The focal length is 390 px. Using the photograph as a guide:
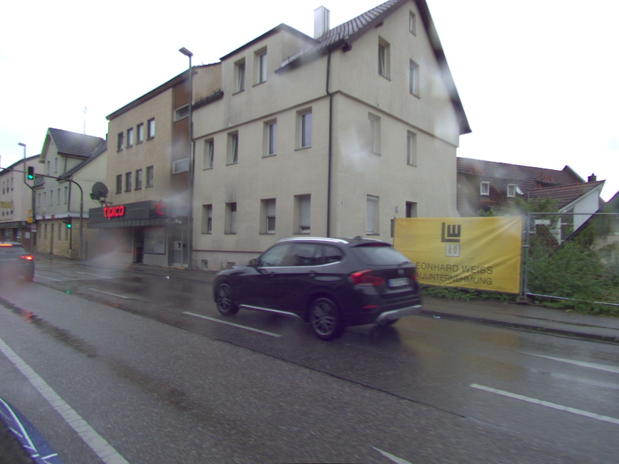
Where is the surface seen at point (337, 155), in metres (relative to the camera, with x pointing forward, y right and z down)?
(12.33, 0.91, -2.37)

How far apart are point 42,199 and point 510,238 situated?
4192cm

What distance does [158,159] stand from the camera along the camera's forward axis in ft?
71.0

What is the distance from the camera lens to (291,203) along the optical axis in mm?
13733

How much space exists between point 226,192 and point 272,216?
9.35ft

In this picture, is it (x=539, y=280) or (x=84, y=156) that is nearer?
(x=539, y=280)

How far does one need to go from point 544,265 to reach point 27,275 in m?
16.6

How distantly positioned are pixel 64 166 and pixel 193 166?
21.8 m

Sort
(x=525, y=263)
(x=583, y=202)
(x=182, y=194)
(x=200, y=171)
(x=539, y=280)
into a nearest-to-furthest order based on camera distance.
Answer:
1. (x=525, y=263)
2. (x=539, y=280)
3. (x=200, y=171)
4. (x=182, y=194)
5. (x=583, y=202)

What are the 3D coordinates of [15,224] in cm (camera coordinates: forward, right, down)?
(4617, -3409, -86)

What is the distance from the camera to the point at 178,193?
66.3 ft

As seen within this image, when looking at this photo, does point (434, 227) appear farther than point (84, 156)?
No

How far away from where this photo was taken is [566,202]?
2768 centimetres

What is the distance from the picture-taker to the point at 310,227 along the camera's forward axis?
42.7 feet

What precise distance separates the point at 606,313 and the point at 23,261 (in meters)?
17.4

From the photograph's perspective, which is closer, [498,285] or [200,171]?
[498,285]

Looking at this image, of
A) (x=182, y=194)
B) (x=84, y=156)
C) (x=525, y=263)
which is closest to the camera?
(x=525, y=263)

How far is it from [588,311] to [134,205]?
2034 cm

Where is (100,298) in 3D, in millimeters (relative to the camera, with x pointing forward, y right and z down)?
(10244, -5411, 1679)

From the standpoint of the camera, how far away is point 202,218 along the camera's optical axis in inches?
712

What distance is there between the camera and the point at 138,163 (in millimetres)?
23478

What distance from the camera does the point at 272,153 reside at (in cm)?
1532

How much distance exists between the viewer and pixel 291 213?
45.1 ft
